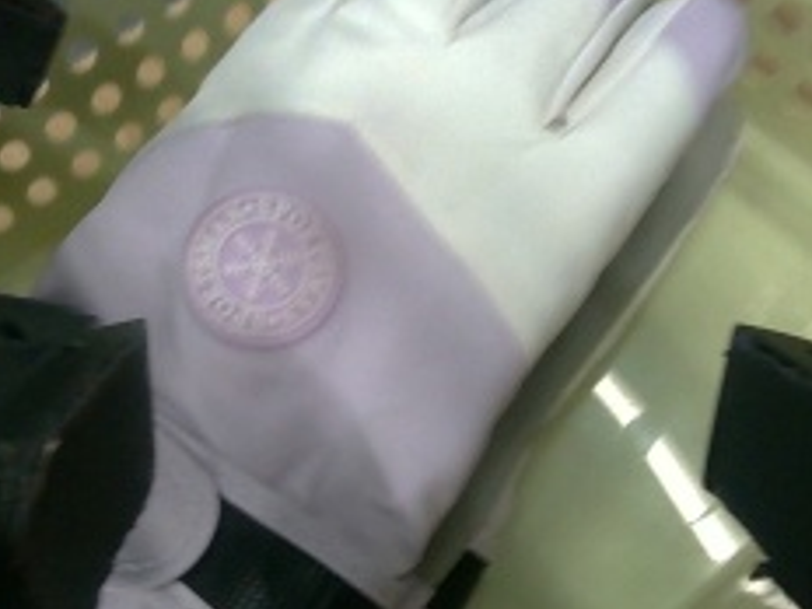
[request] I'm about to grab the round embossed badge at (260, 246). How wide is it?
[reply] 2.9 cm
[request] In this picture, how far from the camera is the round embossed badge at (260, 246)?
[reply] 14.2 cm
